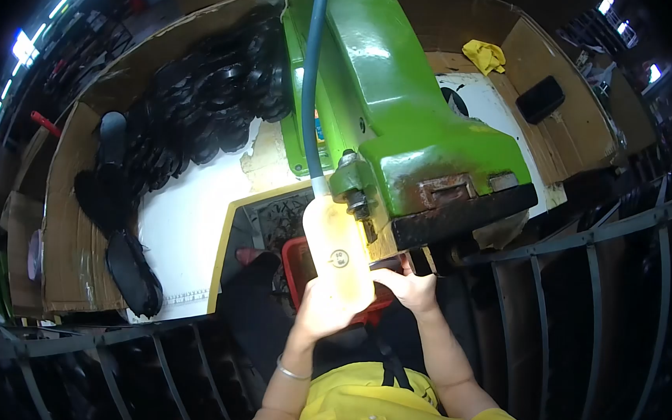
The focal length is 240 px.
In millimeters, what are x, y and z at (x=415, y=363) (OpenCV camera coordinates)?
(169, 324, 415)

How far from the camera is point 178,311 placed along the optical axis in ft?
1.284

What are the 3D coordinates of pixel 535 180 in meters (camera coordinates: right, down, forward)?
(0.522, -0.088, 0.468)

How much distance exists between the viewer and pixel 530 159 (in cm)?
48.3

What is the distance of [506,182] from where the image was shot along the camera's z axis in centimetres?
7.6

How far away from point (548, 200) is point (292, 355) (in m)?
0.693

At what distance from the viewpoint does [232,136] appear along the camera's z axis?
46.5 cm

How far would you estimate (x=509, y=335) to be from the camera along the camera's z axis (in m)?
0.704

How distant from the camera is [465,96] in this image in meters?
0.537

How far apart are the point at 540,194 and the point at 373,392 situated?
1.983ft

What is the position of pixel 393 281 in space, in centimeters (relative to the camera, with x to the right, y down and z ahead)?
(7.2, 8.8, 28.2)

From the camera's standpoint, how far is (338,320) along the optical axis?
0.921 feet

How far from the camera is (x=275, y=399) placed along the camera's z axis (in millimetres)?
306

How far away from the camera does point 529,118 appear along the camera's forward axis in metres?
0.520
